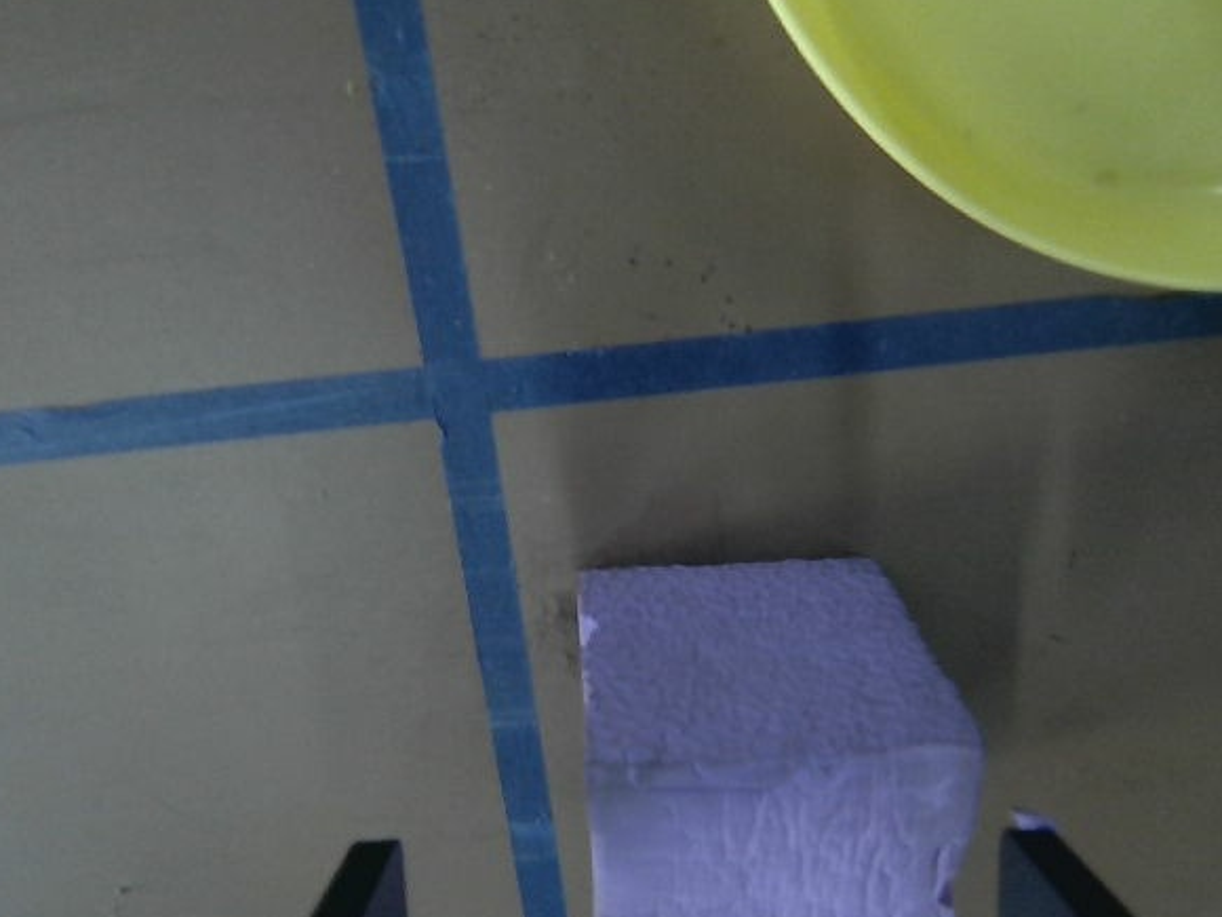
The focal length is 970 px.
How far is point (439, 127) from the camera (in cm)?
15.4
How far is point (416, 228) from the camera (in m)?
0.160
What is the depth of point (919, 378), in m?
0.175
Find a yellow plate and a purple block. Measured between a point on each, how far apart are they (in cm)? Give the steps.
Yellow plate: at (1102, 123), depth ≈ 15.4 cm
Purple block: at (782, 757), depth ≈ 13.8 cm
Difference in the image plane ≈ 11.0 cm
Depth difference = 15.4 − 13.8 = 1.6 cm
Distance = √(difference in the image plane² + depth difference²) = √(11.0² + 1.6²) = 11.1 cm
